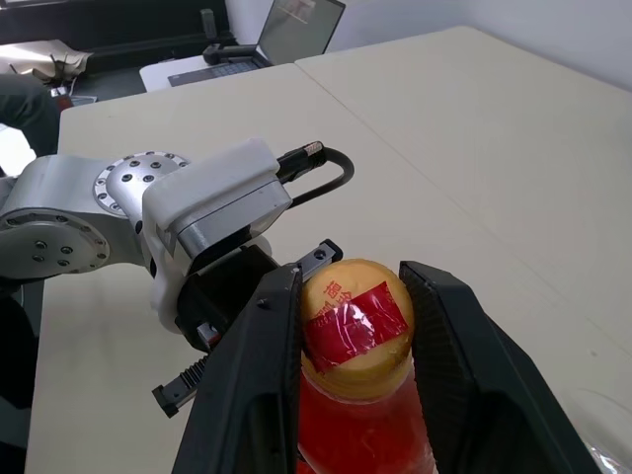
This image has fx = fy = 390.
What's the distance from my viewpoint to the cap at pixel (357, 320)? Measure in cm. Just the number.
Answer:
8.4
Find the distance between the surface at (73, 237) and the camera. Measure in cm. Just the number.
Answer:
20.6
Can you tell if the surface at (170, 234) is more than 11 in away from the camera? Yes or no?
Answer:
No
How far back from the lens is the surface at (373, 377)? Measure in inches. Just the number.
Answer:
3.2
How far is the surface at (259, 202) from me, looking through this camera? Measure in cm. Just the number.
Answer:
13.3
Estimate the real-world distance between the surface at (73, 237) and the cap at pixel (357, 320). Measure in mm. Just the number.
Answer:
186
